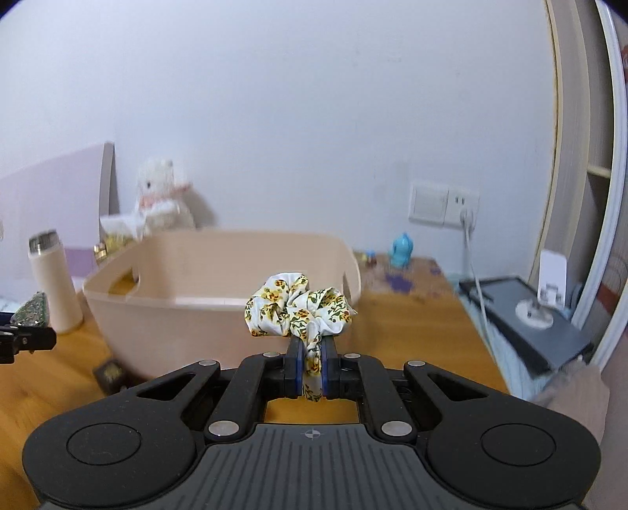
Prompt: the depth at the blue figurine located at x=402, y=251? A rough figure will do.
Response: 56 cm.

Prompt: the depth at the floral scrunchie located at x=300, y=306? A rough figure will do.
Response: 14 cm.

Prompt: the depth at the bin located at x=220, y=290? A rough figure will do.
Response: 42 cm.

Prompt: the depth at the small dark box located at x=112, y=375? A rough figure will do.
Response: 24 cm.

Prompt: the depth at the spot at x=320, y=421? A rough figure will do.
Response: 25 cm.

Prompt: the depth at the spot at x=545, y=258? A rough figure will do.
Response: 43 cm.

